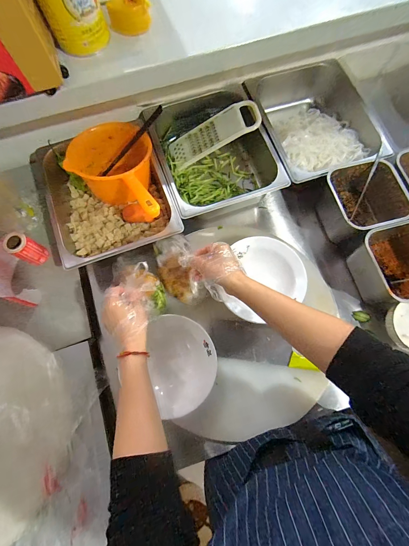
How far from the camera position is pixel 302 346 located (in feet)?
1.231

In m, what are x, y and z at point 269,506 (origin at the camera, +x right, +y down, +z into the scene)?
(0.077, 0.273, 0.303)

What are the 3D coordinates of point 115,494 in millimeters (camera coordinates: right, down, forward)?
(-106, 262, 306)

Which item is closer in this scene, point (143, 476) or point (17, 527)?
point (143, 476)

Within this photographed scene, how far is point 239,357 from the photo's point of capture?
566 millimetres

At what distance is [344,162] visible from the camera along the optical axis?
0.643m

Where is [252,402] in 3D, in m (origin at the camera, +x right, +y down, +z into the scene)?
(0.103, 0.276, 0.552)

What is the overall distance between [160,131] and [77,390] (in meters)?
0.629

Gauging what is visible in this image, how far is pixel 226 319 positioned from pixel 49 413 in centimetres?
36.8

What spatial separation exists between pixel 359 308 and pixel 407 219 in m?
0.216

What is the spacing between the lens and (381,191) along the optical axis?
24.05 inches

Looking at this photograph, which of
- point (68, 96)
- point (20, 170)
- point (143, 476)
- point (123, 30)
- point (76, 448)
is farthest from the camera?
point (20, 170)

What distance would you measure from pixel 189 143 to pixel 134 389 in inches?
23.76

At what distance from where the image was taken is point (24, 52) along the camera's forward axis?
0.393 meters

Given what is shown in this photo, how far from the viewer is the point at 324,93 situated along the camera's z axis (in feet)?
2.409

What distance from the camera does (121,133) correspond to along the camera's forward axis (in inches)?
24.89

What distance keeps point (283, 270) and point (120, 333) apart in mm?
372

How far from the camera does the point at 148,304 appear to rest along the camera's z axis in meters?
0.527

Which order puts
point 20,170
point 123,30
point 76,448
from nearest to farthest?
point 76,448
point 123,30
point 20,170

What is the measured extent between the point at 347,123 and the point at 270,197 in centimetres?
29.4

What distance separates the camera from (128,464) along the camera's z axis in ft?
1.065

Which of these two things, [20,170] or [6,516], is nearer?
[6,516]
